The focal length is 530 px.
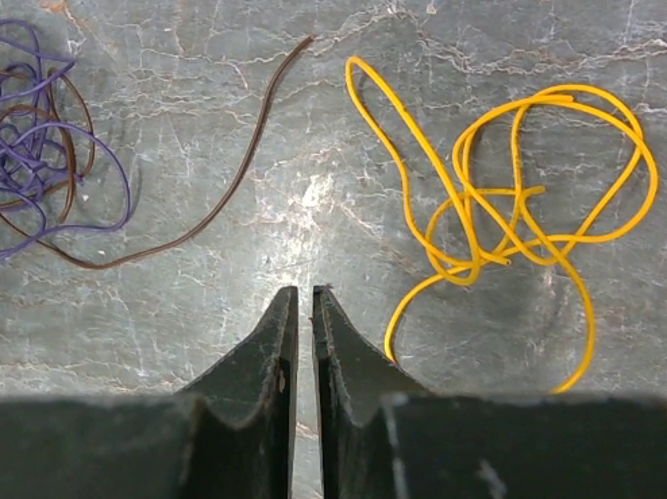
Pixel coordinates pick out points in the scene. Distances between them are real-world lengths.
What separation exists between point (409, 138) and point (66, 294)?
0.172 metres

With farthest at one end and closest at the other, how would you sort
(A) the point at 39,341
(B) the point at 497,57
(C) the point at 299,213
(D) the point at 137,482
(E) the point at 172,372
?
(A) the point at 39,341 > (E) the point at 172,372 > (C) the point at 299,213 > (B) the point at 497,57 > (D) the point at 137,482

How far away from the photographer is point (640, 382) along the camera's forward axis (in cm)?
17.3

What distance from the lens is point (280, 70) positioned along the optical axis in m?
0.197

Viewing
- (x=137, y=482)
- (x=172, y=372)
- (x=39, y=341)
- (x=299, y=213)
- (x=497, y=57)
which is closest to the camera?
(x=137, y=482)

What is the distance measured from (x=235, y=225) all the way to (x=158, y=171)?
0.141 ft

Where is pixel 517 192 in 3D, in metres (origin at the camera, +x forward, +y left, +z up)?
(0.176, -0.061, 0.019)

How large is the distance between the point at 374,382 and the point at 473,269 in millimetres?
110

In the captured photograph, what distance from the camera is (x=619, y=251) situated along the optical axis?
0.562 feet

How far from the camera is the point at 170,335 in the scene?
0.226 meters

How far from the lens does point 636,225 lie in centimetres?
16.9

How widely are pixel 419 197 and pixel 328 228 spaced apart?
3.6 centimetres

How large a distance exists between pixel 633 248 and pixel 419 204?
0.069 m

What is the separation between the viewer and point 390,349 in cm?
19.7

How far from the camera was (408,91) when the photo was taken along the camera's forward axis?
18.6 cm

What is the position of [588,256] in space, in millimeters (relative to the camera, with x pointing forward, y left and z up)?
(174, -83, -2)

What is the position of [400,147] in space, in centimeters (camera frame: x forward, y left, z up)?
(18.9, -2.4, 3.6)

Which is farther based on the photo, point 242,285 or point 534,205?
point 242,285

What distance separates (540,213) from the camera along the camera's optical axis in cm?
17.7

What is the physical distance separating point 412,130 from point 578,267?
72 millimetres

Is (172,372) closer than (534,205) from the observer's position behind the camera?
No

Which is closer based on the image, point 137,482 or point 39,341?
point 137,482

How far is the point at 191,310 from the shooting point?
0.728 ft
